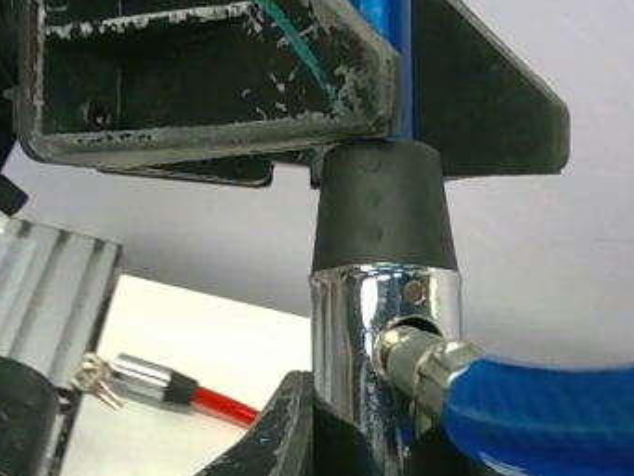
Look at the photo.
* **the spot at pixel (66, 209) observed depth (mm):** 705
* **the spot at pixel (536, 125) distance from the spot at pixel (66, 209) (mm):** 601
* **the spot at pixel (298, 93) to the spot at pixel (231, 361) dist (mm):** 534
